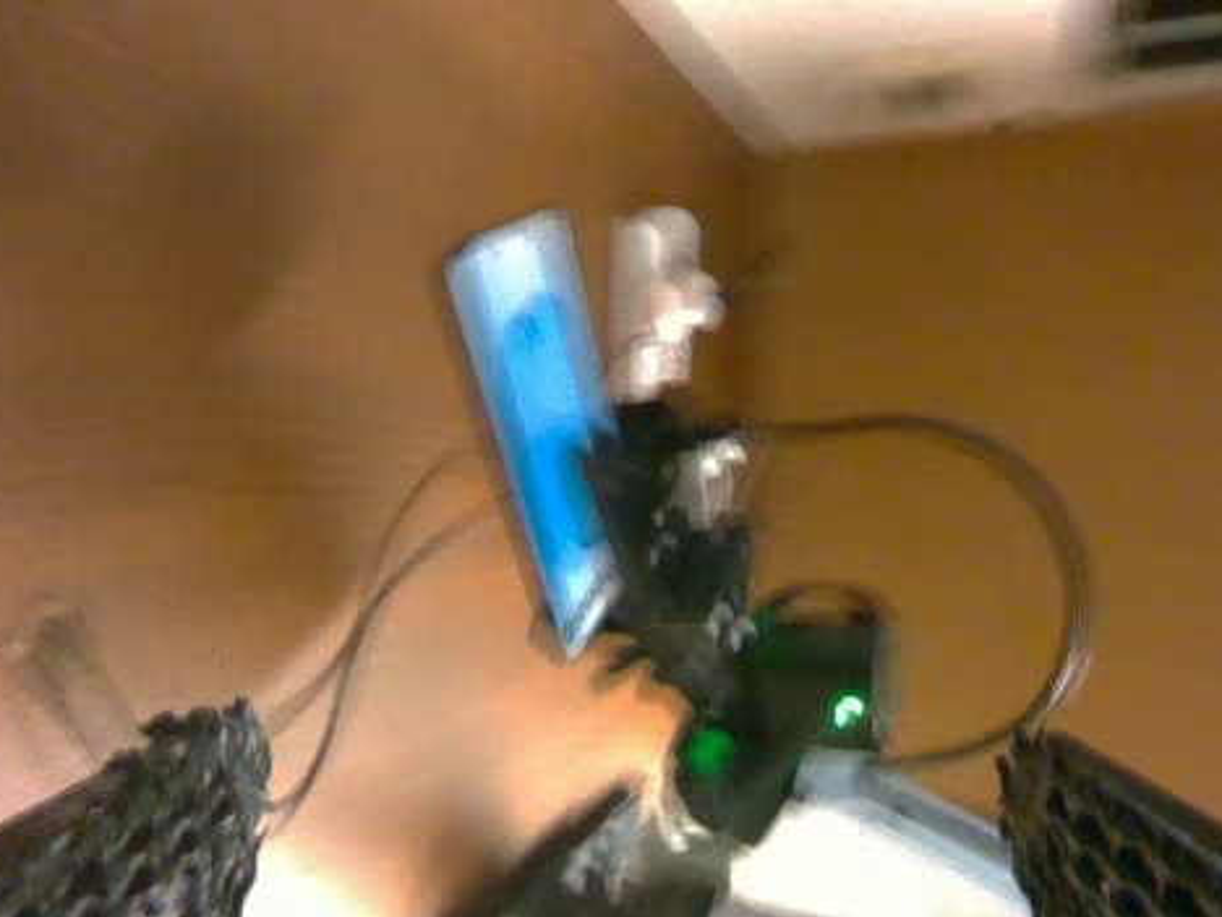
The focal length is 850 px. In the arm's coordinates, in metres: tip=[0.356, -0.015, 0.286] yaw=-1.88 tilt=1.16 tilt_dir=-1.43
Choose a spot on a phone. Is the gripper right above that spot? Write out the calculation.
Phone: pixel (513, 273)
Spot straight below the gripper: left of the picture
Gap right in the picture: about 0.181 m
Gap up in the picture: about 0.098 m
Picture right, in the arm's axes = (cos(yaw), sin(yaw)) = (cos(-1.88), sin(-1.88)) = (-0.304, -0.953)
Picture up, in the arm's axes = (-sin(yaw), cos(yaw)) = (0.953, -0.304)
Move = gap right * picture right + gap up * picture up = 0.181 * (-0.304, -0.953) + 0.098 * (0.953, -0.304) = (0.038, -0.202) m
Target = tip + move = (0.356, -0.015) + (0.038, -0.202) = (0.394, -0.217) m
Distance to move = sqrt(0.038^2 + (-0.202)^2) = 0.206 m
Lined up (within 0.02 m)? 0.206 >= 0.02, so no
